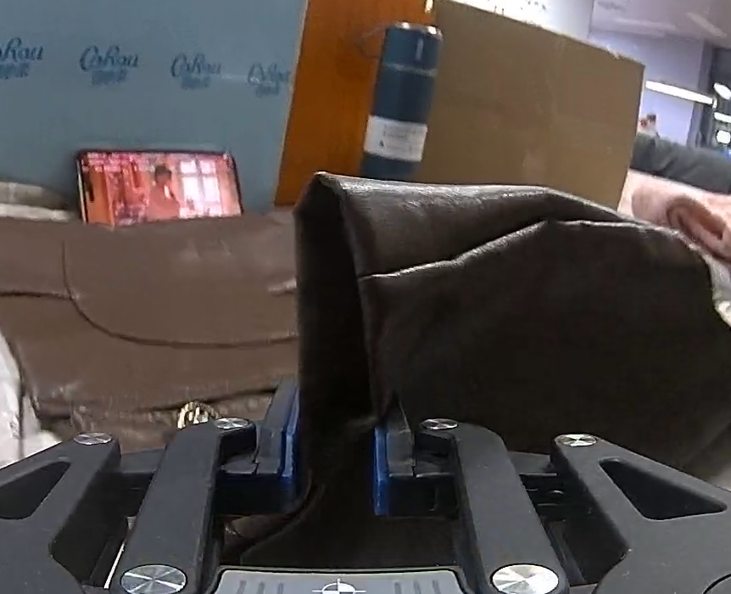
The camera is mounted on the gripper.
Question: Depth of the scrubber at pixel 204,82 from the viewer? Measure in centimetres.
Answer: I don't see the scrubber anywhere in the frame.

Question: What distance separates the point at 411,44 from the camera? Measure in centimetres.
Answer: ~59.9 cm

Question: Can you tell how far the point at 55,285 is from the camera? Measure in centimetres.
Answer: ~28.7 cm

